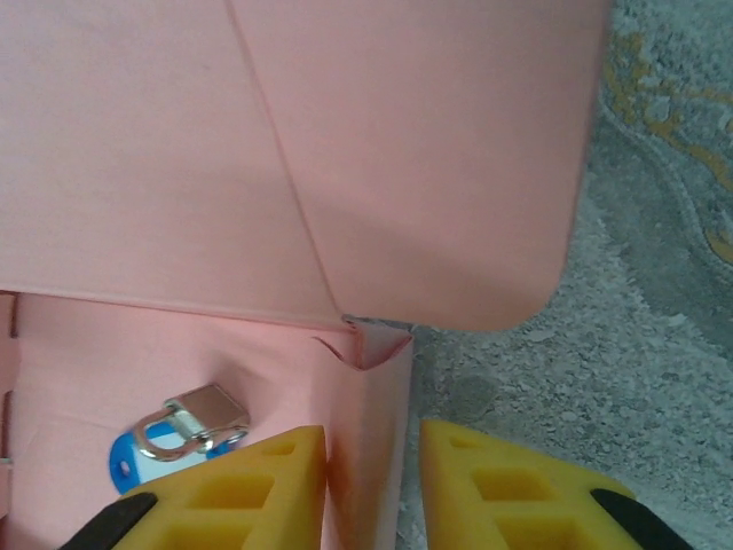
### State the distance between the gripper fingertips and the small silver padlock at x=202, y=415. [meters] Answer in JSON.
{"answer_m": 0.056}

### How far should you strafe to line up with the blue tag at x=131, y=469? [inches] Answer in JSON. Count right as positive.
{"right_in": -3.1}

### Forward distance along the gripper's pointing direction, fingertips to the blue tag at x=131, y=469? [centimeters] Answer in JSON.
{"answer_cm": 3.4}

